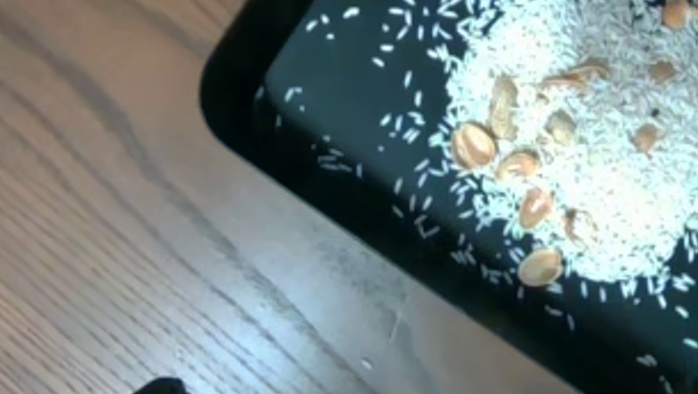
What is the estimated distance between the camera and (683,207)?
298mm

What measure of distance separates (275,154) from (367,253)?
5.8 cm

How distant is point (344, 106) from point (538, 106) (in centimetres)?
8.3

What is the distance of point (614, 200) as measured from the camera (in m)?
0.302

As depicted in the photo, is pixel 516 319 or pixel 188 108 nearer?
pixel 516 319

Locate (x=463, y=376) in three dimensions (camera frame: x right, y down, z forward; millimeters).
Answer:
(51, 78, 325)

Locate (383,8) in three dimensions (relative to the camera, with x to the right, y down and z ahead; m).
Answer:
(0.015, -0.081, 0.315)

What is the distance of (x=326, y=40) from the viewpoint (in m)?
0.320

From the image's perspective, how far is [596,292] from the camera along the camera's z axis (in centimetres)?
30.9

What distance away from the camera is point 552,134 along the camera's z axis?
0.995 ft

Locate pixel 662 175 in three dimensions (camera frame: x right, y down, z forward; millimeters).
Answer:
(130, -9, 295)

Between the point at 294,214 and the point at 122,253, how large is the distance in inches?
3.14

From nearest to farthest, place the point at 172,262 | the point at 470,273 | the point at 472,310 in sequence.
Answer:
the point at 472,310 → the point at 470,273 → the point at 172,262

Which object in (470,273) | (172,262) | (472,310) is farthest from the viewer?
(172,262)

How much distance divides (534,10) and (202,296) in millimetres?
191

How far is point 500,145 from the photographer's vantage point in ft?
1.015

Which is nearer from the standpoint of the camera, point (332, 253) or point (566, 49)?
point (566, 49)

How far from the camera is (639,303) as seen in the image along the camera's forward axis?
30.6 cm

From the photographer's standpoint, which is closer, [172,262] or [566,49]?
[566,49]

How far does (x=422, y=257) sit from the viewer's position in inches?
12.37

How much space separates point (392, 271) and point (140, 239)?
0.371ft

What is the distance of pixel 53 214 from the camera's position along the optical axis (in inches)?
13.74

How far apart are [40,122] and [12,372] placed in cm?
11.4
